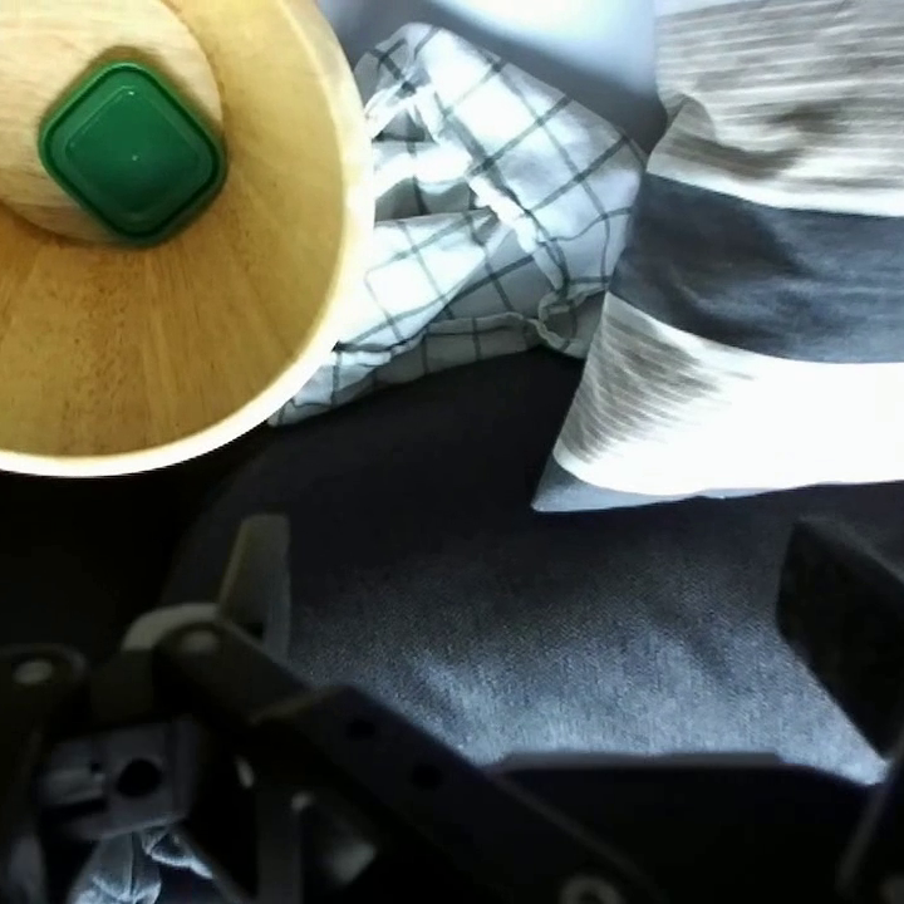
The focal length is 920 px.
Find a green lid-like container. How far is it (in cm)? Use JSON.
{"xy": [132, 152], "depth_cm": 54.4}
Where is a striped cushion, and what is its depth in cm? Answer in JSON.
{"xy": [880, 309], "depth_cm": 39.3}
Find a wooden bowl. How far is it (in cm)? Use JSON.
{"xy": [48, 353], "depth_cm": 53.6}
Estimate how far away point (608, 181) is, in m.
0.534
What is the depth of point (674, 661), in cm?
53.5
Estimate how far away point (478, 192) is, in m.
0.545
